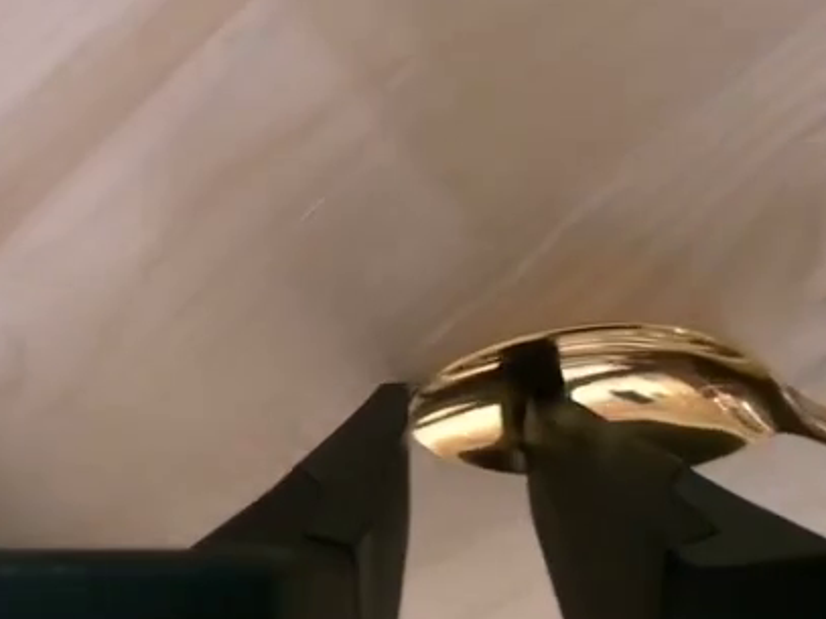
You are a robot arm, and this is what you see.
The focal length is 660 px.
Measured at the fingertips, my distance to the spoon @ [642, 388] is 2.9 cm.
